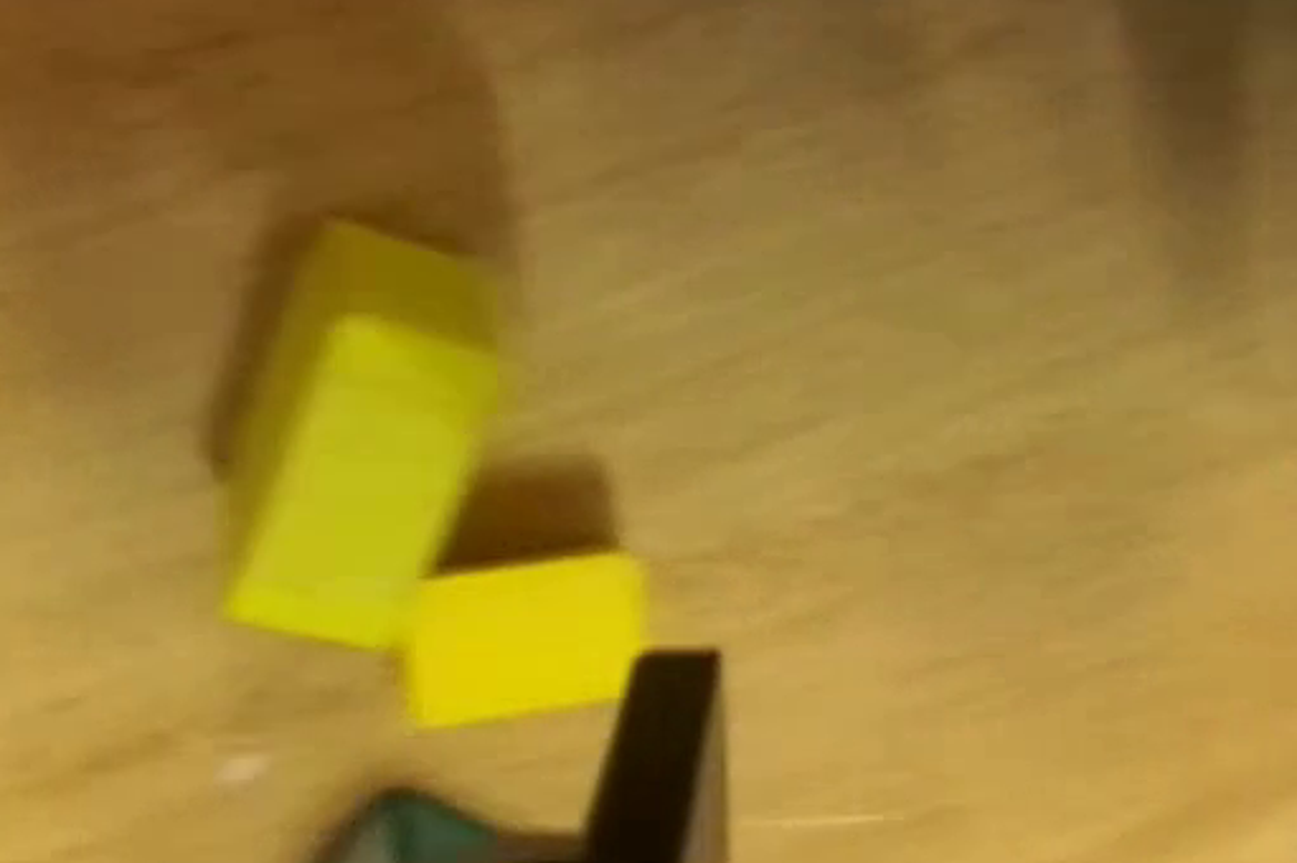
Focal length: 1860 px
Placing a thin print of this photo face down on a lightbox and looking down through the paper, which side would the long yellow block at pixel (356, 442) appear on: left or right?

right

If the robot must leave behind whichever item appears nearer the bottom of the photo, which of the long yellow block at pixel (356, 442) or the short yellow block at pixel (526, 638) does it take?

the long yellow block

